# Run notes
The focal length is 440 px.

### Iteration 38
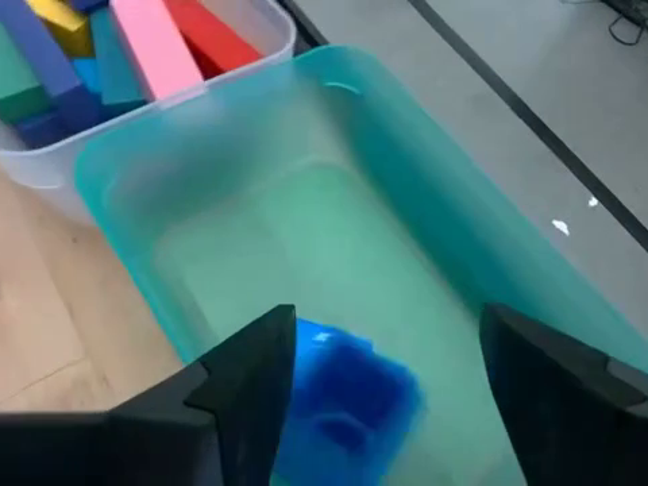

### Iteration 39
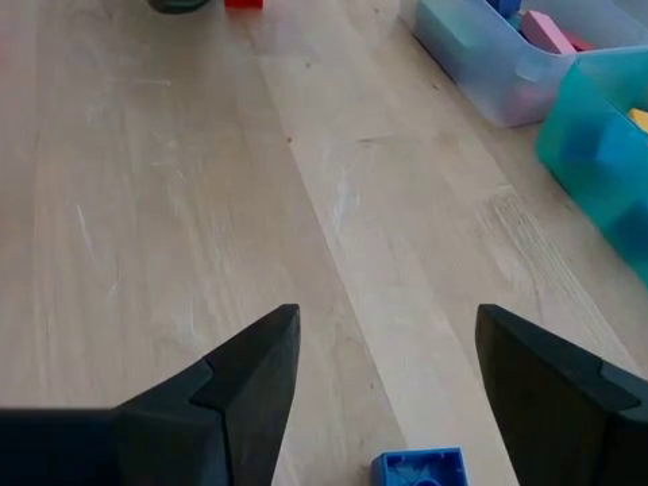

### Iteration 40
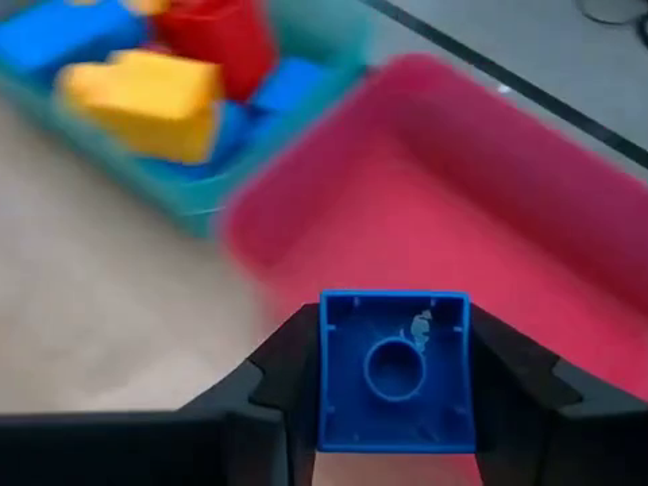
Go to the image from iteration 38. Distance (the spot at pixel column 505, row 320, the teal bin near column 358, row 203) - 143 millimeters
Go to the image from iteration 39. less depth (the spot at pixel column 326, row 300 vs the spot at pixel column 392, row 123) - the spot at pixel column 326, row 300
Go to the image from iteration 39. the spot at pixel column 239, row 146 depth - 274 millimeters
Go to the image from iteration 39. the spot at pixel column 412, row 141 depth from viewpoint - 302 millimeters
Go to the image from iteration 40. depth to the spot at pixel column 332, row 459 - 176 millimeters
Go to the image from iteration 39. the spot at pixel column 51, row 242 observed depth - 218 millimeters
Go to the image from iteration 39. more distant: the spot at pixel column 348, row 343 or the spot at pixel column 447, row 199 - the spot at pixel column 447, row 199
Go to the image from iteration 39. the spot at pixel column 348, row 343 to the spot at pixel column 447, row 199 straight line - 120 millimeters
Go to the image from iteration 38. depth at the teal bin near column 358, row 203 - 228 millimeters
